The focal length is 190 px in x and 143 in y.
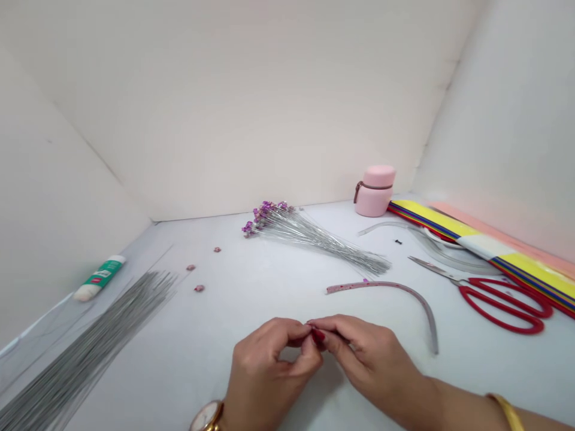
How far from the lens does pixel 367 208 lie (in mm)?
494

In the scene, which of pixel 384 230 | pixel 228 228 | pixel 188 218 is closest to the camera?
pixel 384 230

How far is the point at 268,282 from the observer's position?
325mm

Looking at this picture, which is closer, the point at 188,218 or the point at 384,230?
the point at 384,230

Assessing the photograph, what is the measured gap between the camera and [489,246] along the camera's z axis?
34.6 cm

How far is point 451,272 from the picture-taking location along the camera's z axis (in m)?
0.32

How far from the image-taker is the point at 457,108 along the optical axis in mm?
445

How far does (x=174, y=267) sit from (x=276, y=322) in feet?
0.92

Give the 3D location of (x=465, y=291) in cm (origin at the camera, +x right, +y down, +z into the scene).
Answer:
(27.2, 15.4, 29.0)

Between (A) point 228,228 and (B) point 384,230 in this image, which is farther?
(A) point 228,228

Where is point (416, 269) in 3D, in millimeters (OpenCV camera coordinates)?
(229, 127, 335)

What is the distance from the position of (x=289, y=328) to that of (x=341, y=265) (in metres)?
0.19

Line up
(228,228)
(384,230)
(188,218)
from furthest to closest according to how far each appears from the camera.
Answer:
1. (188,218)
2. (228,228)
3. (384,230)

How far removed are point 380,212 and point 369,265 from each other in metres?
0.23

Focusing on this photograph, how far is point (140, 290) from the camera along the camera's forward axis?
1.073ft

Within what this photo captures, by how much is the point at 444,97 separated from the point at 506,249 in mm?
471

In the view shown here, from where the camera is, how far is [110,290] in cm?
33.2

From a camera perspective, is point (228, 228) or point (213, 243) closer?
point (213, 243)

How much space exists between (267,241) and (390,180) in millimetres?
344

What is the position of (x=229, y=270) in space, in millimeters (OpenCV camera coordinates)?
(-112, 140, 356)

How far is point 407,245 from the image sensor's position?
390mm

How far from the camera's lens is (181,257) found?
402 millimetres

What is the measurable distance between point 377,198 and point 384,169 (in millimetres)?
94
